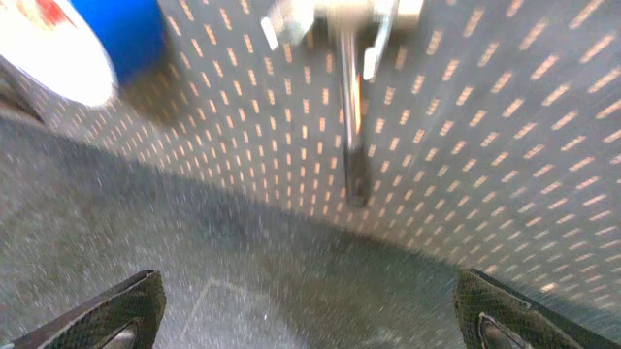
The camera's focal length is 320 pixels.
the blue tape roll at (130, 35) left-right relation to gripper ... Left
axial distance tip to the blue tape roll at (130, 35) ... 12.4 cm
